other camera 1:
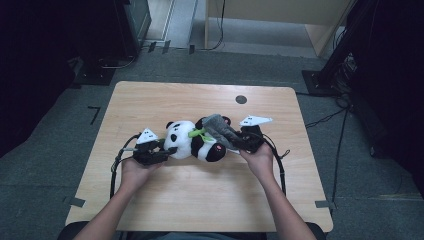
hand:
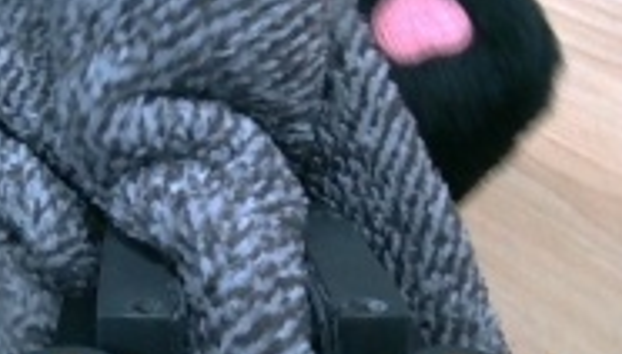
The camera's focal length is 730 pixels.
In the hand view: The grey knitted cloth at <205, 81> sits 85 millimetres from the camera.
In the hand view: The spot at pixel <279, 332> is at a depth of 77 millimetres.
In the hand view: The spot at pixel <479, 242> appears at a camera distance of 220 millimetres.
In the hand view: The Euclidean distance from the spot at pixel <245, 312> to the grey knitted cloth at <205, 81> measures 27 millimetres.
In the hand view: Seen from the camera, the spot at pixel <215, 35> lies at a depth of 89 millimetres.
